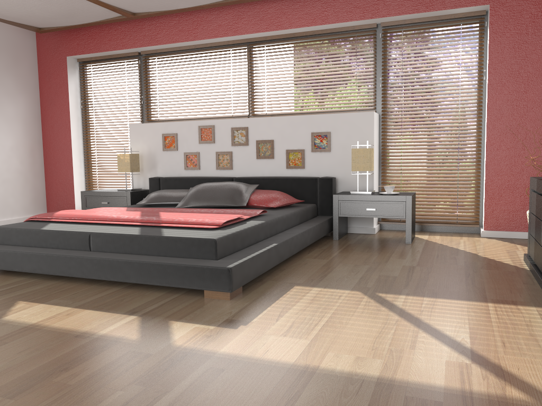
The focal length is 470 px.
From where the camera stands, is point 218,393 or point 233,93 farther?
point 233,93

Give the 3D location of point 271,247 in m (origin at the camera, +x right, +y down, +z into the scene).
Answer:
(0.01, 0.29, 3.08)

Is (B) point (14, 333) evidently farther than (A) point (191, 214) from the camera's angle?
No

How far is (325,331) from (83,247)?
1787 mm

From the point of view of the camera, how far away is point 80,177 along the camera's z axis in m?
6.24

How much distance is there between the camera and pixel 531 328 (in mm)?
2078

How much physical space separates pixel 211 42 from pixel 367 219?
2.69m

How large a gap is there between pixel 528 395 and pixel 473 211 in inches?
131

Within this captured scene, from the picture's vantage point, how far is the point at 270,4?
493cm

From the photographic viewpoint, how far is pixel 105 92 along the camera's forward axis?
6025 millimetres

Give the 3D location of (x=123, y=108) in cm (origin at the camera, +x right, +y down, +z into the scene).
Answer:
(-188, -120, 595)

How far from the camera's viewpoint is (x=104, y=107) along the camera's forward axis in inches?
242

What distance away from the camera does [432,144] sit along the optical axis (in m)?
4.65

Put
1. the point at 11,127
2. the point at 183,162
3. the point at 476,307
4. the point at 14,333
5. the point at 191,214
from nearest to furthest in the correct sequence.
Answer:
1. the point at 14,333
2. the point at 476,307
3. the point at 191,214
4. the point at 183,162
5. the point at 11,127

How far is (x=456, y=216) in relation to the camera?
4612 mm

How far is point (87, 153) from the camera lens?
20.5ft

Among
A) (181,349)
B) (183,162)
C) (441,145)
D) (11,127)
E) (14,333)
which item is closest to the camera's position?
(181,349)

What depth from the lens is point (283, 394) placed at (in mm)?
1531

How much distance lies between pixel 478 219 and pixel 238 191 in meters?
2.34

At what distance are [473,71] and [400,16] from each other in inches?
34.6

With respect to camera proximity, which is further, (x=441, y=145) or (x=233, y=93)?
(x=233, y=93)

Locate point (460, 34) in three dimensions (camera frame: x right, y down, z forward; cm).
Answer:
(182, -163, 451)

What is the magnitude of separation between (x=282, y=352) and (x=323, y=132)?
3201 millimetres
